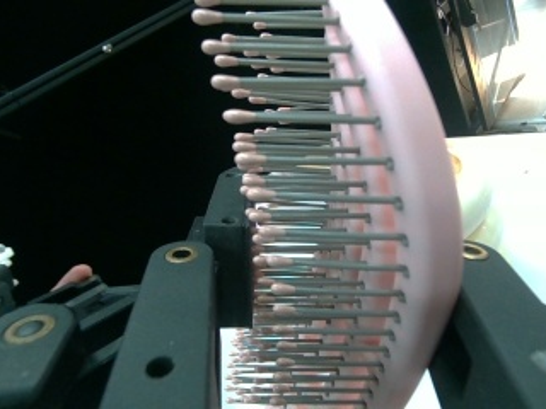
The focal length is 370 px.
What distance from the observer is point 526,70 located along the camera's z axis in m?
1.99

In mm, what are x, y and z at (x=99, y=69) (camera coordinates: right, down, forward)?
(-491, -385, 1053)

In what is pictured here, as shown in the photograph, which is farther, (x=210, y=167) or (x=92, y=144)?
(x=210, y=167)

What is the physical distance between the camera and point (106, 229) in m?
1.16

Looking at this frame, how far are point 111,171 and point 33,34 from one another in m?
0.40

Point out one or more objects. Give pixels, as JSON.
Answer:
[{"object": "hairbrush", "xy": [406, 171]}]

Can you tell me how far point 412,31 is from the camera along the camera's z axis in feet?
4.58

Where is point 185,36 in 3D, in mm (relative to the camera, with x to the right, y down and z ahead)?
(-274, -526, 1159)

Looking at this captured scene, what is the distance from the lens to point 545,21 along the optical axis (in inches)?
94.74

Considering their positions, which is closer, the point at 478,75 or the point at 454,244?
the point at 454,244

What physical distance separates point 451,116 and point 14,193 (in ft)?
5.17

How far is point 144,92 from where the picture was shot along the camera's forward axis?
113.0cm

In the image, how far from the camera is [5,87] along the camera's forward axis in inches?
37.50

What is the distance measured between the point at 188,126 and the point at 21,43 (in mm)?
483

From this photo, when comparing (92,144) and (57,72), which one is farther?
(92,144)

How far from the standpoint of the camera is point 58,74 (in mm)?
987

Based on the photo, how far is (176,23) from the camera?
113.6cm

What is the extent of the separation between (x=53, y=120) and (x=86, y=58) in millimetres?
192
